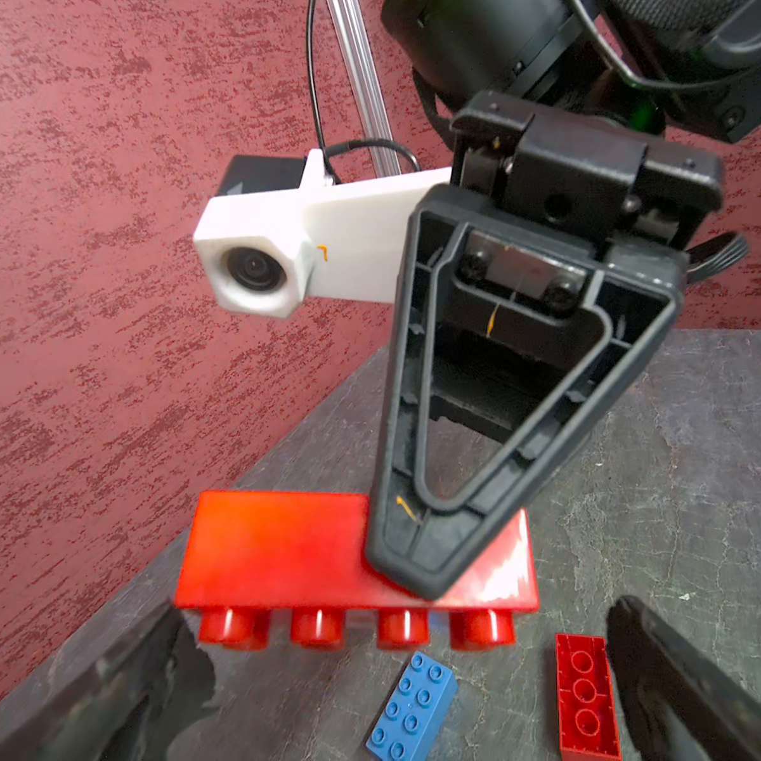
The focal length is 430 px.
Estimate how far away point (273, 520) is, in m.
0.079
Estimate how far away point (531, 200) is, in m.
0.103
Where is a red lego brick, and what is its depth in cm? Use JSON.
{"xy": [586, 685], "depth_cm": 26.7}
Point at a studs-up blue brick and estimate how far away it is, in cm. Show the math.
Position in the image: (412, 717)
Endpoints: (389, 700), (440, 726)
Size in the image = sqrt((440 - 389)**2 + (726 - 700)**2) = 57 px
Actual size ~ 3.6 cm
Distance from the camera = focal length * actual size / size in the image = 430 * 3.6 / 57 = 27.2 cm
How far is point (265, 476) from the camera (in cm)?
58.1
